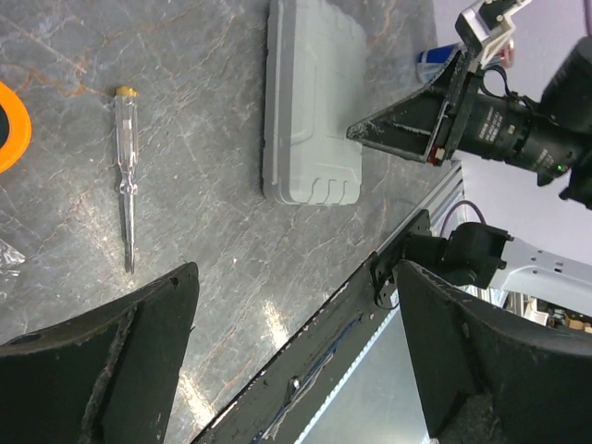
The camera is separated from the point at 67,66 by 9.0 in.
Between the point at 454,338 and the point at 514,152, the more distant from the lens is the point at 514,152.
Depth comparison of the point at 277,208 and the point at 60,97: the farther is the point at 277,208.
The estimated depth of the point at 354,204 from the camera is 19.2 in.
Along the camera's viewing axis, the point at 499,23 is 12.7 in out.
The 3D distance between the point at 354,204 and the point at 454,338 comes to 15.8 in.
